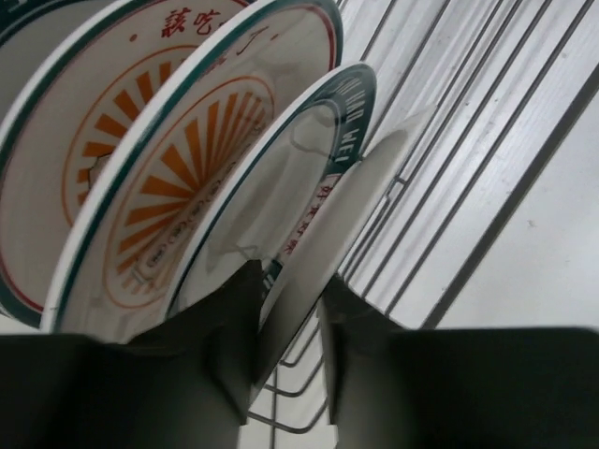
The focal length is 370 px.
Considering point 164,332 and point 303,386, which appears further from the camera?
point 303,386

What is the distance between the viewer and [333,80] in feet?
0.428

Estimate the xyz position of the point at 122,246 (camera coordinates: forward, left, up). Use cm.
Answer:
(13.0, 6.4, -0.6)

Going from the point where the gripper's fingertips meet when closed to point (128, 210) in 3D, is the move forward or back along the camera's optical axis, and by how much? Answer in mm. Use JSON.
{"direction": "back", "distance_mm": 27}

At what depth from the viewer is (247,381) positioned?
0.107 m

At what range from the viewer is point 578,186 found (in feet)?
0.935

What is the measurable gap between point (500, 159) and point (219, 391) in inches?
11.09

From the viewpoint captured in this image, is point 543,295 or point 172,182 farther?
point 543,295

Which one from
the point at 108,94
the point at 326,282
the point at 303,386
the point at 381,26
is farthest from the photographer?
the point at 303,386

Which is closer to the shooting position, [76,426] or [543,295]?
[76,426]

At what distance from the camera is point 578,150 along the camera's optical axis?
10.86 inches

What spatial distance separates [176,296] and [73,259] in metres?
0.038

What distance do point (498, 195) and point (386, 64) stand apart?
0.135m

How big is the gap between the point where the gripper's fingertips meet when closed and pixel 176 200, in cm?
5.4

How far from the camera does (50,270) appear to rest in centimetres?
14.4

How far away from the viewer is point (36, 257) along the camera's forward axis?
13.4 centimetres

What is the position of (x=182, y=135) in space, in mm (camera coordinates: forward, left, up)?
(127, 42, 33)

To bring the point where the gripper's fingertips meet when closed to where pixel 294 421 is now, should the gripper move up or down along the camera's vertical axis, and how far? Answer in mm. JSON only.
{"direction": "down", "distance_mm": 161}

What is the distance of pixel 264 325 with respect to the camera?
0.401 feet

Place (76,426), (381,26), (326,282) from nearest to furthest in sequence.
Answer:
1. (76,426)
2. (326,282)
3. (381,26)

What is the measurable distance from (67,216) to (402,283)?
245 mm

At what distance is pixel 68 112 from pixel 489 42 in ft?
0.888

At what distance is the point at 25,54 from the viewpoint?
0.121 metres

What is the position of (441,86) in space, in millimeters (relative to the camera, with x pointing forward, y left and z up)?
(266, -102, 105)

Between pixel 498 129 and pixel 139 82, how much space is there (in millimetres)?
251

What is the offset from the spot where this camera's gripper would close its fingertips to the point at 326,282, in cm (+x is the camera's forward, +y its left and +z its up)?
(-3.8, -1.3, 0.0)

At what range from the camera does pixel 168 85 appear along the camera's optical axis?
79mm
